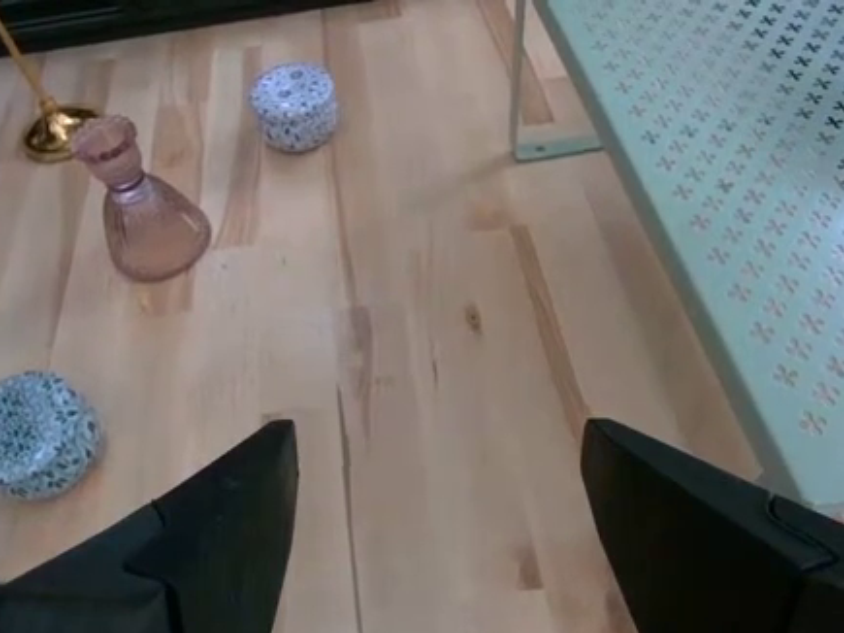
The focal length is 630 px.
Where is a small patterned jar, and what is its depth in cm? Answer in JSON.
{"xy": [292, 94], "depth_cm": 44.3}
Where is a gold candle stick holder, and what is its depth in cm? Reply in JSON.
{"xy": [45, 136], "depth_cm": 49.9}
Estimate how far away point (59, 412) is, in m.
0.317
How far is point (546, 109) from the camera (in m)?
0.472
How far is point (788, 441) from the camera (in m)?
0.178
